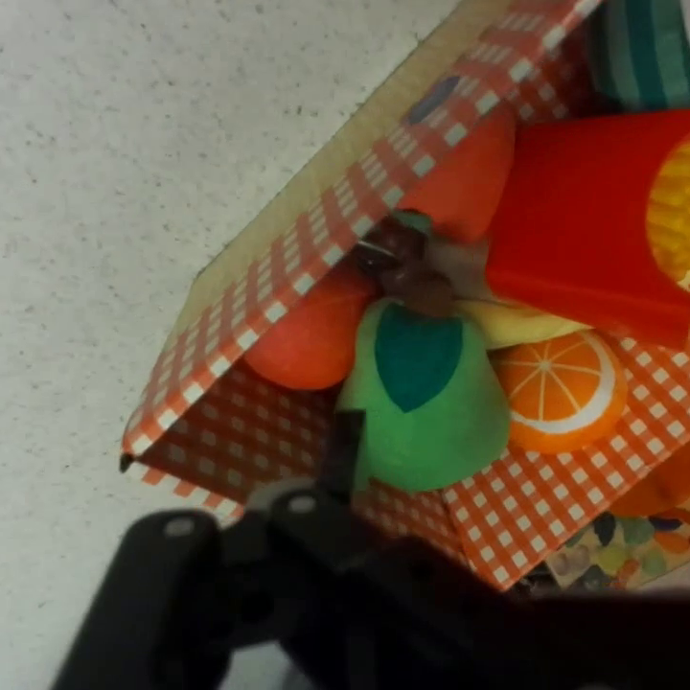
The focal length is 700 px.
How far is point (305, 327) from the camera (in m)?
0.246
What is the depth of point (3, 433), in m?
0.289
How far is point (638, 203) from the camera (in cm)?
22.3
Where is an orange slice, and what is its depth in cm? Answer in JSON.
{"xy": [563, 372], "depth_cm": 27.7}
